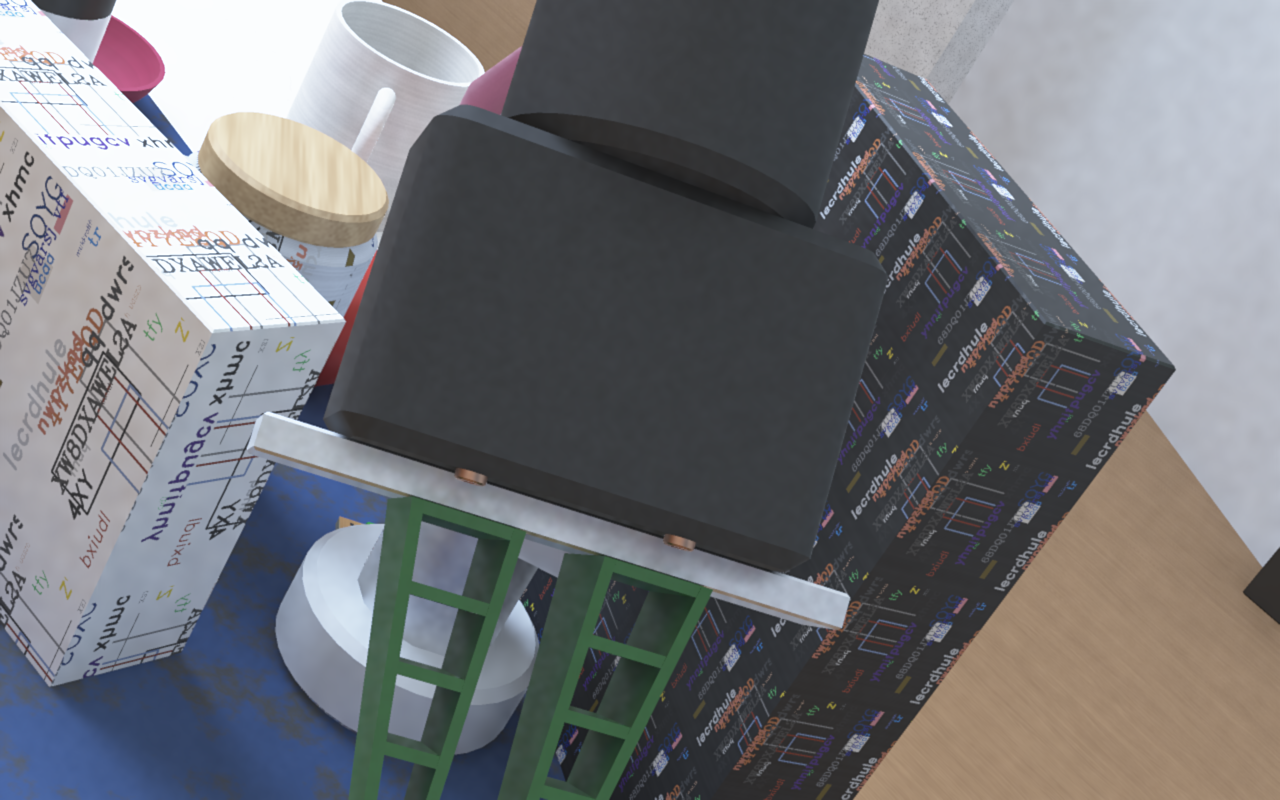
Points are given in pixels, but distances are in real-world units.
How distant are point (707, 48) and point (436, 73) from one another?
2.660 feet

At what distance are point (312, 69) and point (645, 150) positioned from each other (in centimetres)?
77.1

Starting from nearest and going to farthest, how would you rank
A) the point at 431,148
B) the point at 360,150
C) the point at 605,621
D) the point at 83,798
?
1. the point at 431,148
2. the point at 83,798
3. the point at 605,621
4. the point at 360,150

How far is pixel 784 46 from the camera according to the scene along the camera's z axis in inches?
11.08

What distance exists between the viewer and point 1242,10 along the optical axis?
417.0 cm

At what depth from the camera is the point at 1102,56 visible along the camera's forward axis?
4.591m

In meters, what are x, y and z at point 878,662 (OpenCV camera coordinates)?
(0.080, 0.088, 0.617)

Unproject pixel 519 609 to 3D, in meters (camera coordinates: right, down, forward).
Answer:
(-0.048, 0.084, 0.740)

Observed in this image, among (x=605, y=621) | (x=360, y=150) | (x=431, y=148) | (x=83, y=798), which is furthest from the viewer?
(x=360, y=150)

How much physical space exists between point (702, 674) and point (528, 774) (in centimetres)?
37.8

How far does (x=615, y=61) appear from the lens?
278 millimetres

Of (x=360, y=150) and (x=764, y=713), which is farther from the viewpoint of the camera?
(x=360, y=150)

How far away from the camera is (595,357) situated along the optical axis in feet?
0.912

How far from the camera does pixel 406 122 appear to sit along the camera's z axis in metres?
0.999

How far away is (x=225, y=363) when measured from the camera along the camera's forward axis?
1.898 ft

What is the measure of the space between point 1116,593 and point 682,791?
2.666 metres

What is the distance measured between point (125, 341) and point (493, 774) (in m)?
0.227

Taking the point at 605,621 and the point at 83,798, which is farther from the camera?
the point at 605,621

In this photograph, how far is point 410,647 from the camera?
68.6 centimetres

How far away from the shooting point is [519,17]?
13.669 feet

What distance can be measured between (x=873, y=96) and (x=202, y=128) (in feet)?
1.642

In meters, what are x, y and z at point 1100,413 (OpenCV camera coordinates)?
(0.144, 0.004, 0.575)
